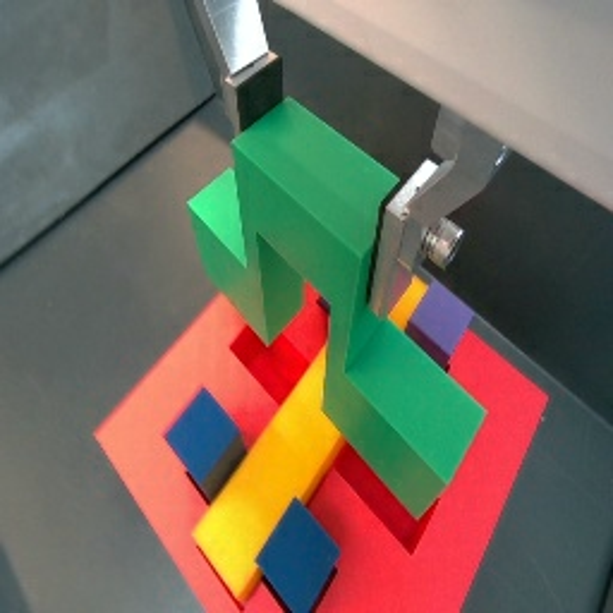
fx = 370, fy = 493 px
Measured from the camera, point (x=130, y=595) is 26.6 centimeters away.
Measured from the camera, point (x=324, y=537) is 18.1 centimeters away.
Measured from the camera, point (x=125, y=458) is 25.1 centimeters away.
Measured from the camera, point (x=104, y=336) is 35.0 centimeters away.
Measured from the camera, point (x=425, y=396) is 15.7 centimeters away.
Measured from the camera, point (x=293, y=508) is 18.6 centimeters away.
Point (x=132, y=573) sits 27.1 centimeters from the camera.
